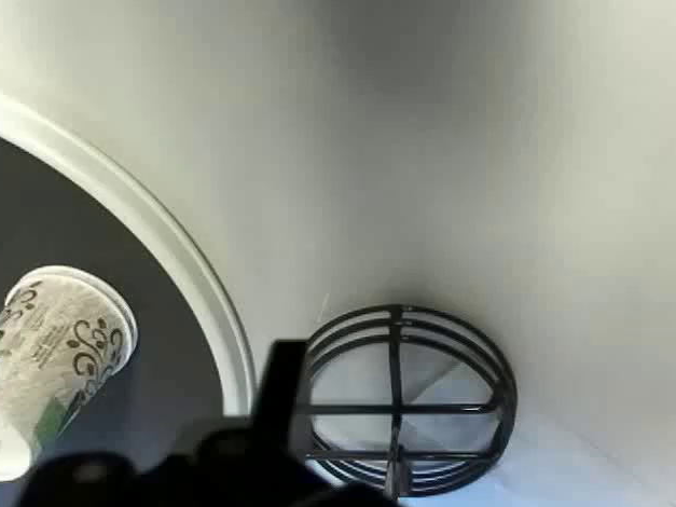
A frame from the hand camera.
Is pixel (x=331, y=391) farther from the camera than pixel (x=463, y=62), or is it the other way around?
Pixel (x=331, y=391).
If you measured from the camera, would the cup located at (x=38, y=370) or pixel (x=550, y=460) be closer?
The cup located at (x=38, y=370).
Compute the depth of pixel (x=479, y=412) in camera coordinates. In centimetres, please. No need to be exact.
55 centimeters.
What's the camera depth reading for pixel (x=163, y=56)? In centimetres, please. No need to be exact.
47 centimeters.
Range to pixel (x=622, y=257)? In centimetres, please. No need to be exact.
49 centimeters.
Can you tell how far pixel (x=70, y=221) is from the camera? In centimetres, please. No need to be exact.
52 centimeters.
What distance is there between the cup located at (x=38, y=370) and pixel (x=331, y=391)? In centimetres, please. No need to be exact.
20 centimeters.
